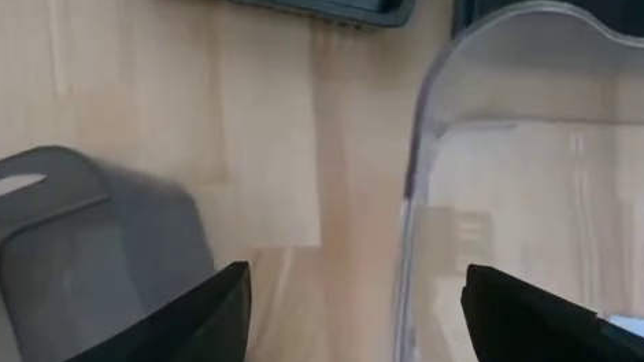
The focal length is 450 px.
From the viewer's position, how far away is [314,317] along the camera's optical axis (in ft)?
0.715

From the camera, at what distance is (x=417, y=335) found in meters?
0.212

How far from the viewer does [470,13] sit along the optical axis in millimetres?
211

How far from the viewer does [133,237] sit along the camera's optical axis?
22.7 centimetres

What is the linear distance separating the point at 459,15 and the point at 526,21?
0.031 m

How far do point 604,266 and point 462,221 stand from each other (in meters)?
0.068

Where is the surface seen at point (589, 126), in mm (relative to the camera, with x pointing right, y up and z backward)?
(123, 25, -204)

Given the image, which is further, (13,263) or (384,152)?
(13,263)

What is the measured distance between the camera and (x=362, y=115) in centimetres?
21.7

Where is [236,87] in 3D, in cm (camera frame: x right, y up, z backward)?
(-4.3, 4.7, -22.4)

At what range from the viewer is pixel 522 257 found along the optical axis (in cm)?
20.7

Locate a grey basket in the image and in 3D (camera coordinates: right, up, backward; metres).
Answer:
[65, 268], at (-0.137, -0.046, -0.232)

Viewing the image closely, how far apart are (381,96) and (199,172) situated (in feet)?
0.322

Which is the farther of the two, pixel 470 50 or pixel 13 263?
pixel 13 263

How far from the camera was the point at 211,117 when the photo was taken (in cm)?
22.6

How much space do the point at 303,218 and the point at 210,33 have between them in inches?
4.10

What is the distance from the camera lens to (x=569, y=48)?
0.676 ft
